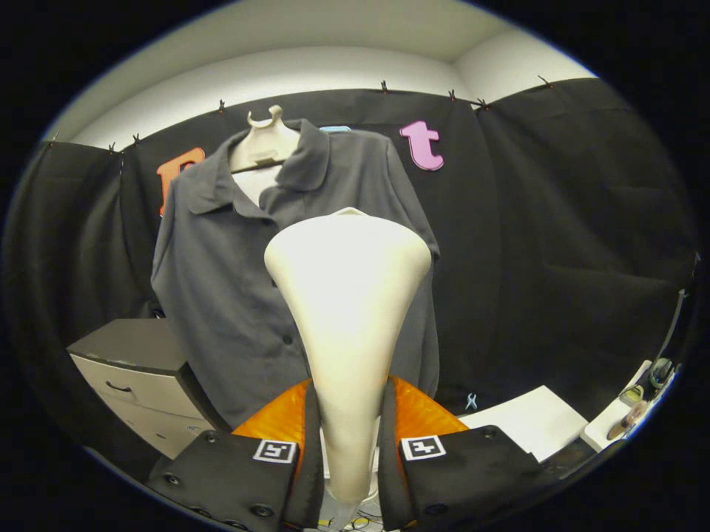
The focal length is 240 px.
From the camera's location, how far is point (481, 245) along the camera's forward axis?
1.055 metres

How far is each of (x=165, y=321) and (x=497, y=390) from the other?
169.0cm

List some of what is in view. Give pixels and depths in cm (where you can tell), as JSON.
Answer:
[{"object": "white board", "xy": [532, 420]}, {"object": "gray shirt", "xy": [224, 281], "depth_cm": 32.1}, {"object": "small drawer cabinet", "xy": [140, 377]}, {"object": "garment steamer", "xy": [347, 311], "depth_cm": 11.7}, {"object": "pale hanger", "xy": [265, 144]}]

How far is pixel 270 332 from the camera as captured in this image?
33.2cm

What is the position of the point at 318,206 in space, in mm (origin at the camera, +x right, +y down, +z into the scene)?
(-52, -98, 330)

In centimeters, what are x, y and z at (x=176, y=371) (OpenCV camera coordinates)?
(-34.8, 23.6, 31.8)

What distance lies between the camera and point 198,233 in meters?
0.313

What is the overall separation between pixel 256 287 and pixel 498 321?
1249 millimetres

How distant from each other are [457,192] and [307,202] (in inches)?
36.37

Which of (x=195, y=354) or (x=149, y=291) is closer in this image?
(x=195, y=354)

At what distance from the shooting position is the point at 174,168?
0.780 metres

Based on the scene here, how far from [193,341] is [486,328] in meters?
1.303

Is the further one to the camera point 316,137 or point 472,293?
point 472,293

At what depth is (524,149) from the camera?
2.589 ft

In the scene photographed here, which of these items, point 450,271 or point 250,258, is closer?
point 250,258

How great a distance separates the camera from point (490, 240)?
106.0cm

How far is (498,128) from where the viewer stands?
0.864m

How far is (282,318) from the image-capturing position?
0.326 m
